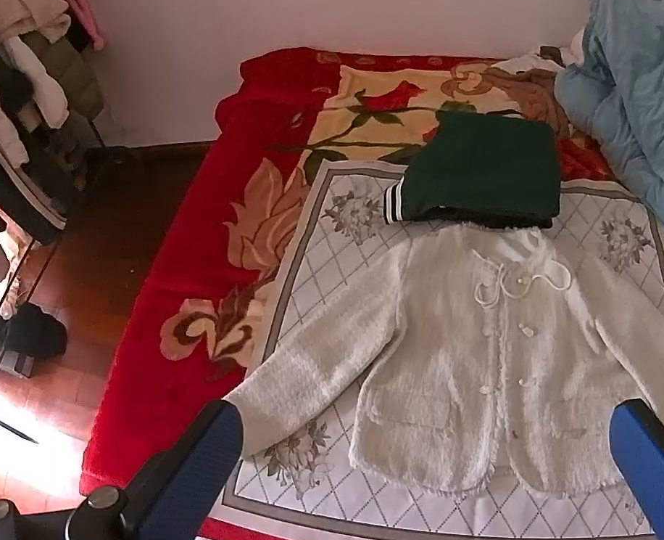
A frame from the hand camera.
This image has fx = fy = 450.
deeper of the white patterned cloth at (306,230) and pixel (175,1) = pixel (175,1)
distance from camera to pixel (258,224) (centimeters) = 100.9
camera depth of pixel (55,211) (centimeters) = 140.6
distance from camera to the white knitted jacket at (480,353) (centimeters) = 73.8
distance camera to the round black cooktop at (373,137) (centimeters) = No round black cooktop visible
